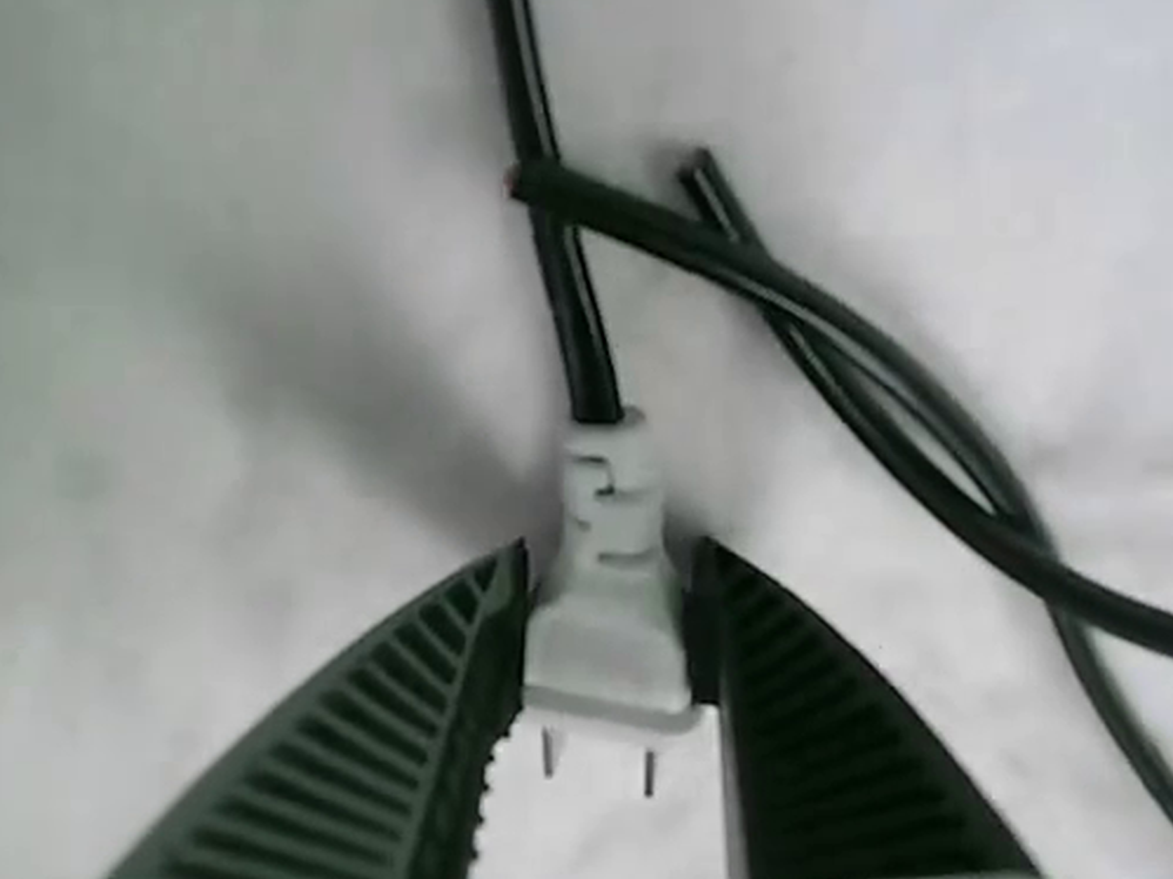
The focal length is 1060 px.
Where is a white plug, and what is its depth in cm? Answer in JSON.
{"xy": [607, 666], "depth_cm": 12.2}
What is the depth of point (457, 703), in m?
0.101
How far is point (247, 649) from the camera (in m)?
0.147
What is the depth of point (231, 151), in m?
0.108
